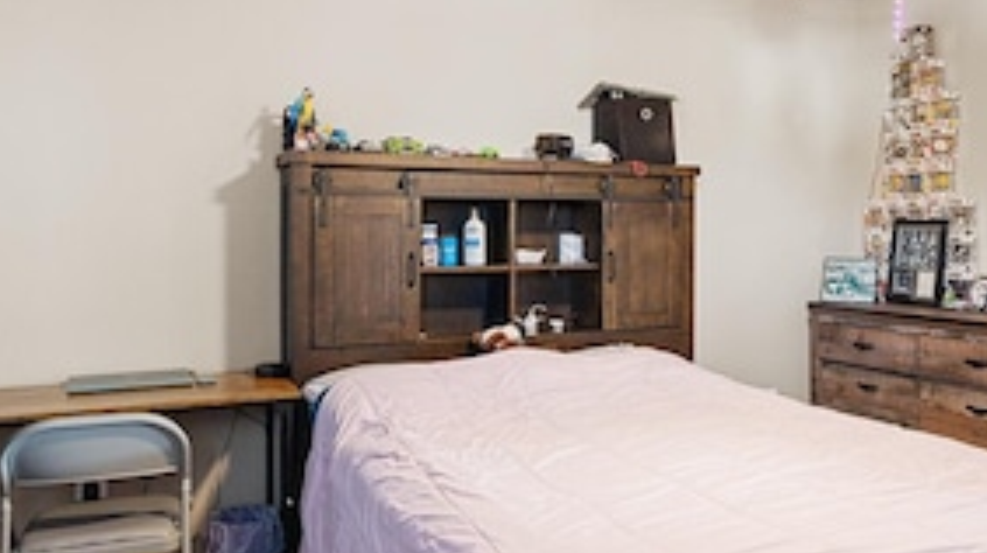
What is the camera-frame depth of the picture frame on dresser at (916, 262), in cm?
429.1
